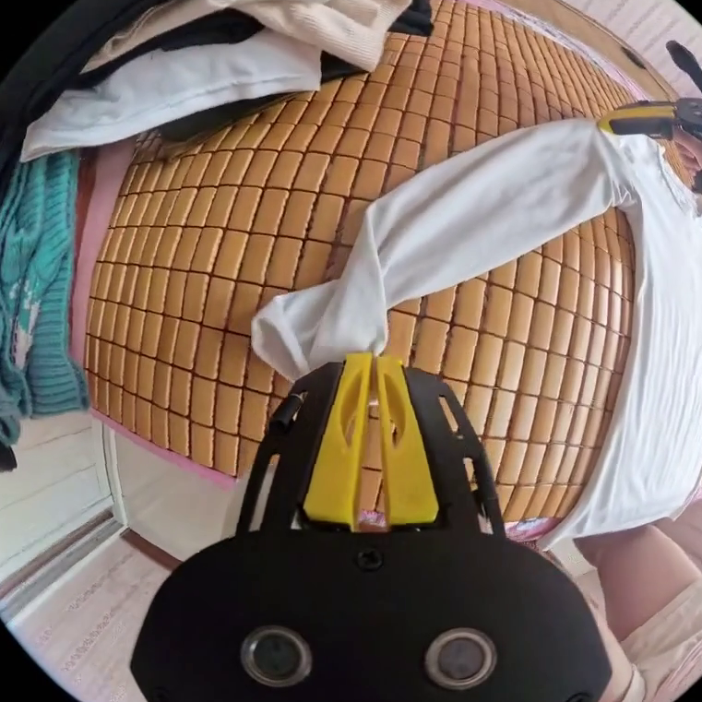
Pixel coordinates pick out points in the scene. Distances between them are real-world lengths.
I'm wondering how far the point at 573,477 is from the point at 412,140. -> About 38.5 centimetres apart.
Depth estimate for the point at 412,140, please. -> I'd estimate 19.3 centimetres.
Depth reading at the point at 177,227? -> Approximately 20.3 centimetres.
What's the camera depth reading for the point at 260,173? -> Roughly 19.7 centimetres.
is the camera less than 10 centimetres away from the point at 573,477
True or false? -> false
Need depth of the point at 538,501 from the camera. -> 19.9 centimetres.
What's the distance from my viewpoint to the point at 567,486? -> Somewhere near 19.6 centimetres.
